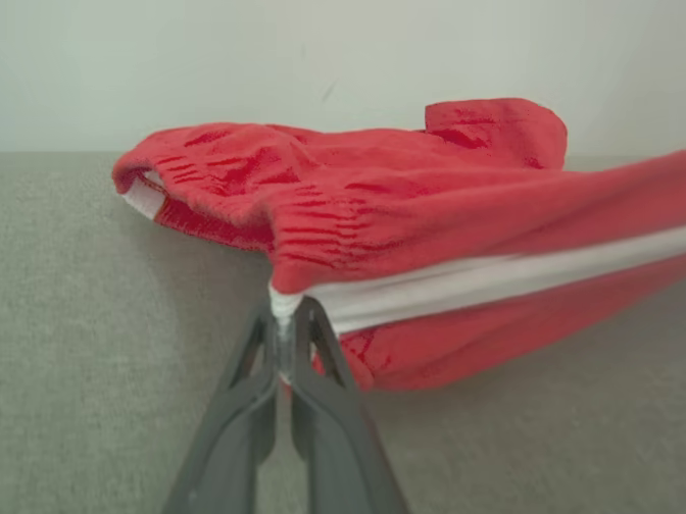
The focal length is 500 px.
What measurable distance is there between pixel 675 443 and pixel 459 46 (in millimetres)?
455

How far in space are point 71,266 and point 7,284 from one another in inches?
0.98

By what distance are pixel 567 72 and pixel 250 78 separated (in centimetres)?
38.8

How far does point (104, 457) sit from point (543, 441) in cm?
14.7

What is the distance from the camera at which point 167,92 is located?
0.434 m

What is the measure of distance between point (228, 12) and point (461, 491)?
41.4 centimetres

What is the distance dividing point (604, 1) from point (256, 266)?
57.5 cm

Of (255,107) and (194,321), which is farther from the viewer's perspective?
(255,107)

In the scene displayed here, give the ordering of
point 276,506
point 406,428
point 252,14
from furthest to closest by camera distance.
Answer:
point 252,14
point 406,428
point 276,506

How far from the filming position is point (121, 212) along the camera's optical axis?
0.760 feet

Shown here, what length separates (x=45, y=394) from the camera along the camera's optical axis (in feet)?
0.459

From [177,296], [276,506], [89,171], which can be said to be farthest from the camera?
[89,171]

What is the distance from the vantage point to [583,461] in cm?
17.5

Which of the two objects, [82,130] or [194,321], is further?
[82,130]

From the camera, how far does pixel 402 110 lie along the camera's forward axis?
555 millimetres

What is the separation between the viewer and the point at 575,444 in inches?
7.10

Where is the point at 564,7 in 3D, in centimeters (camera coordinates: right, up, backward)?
(23.6, 26.8, -57.5)

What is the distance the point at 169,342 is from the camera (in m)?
0.169

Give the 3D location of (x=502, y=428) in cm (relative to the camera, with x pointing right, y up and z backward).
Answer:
(5.6, -6.1, -17.7)

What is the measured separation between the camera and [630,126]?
73.0 cm

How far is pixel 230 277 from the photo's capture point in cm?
20.6

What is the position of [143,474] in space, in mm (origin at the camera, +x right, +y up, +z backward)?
(-56, -62, -128)
